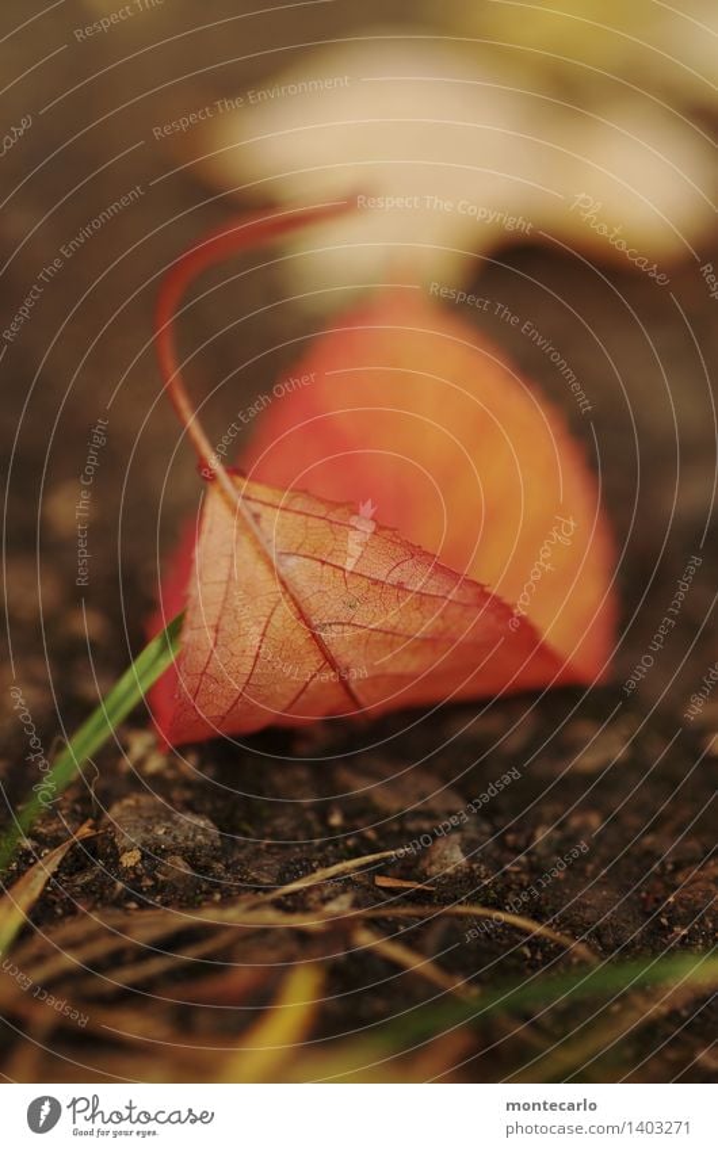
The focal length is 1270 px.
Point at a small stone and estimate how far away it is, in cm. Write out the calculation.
Location: (161, 829)
Edges: (107, 816), (220, 844)
Apparent size = √((220 − 107)² + (844 − 816)²) = 116 px
Actual size ≈ 1.0 cm
Depth = focal length × actual size ÷ apparent size = 1270 × 1.0 ÷ 116 = 10.9 cm
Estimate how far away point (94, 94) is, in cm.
15.7
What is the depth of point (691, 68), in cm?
14.7
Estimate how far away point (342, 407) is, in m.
0.130
